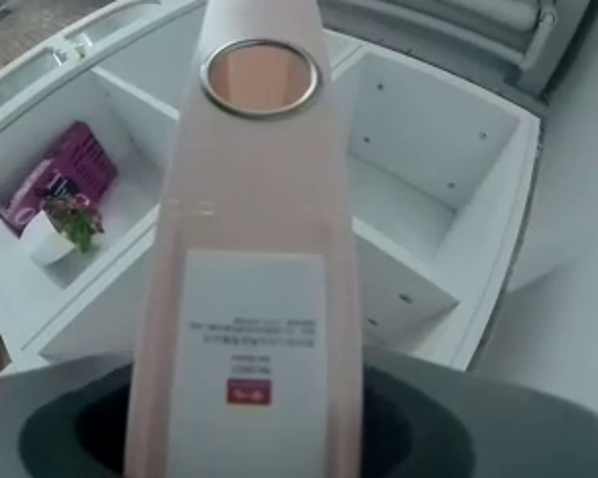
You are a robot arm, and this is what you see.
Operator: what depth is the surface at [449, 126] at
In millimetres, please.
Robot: About 449 millimetres.
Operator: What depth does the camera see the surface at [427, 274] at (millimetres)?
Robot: About 262 millimetres.
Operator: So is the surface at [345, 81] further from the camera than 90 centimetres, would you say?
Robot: No.
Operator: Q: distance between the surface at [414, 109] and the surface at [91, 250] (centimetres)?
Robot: About 64.0 centimetres.
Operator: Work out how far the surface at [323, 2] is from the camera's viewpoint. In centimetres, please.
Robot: About 99.3 centimetres.
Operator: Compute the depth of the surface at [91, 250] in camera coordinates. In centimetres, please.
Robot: About 48.5 centimetres.
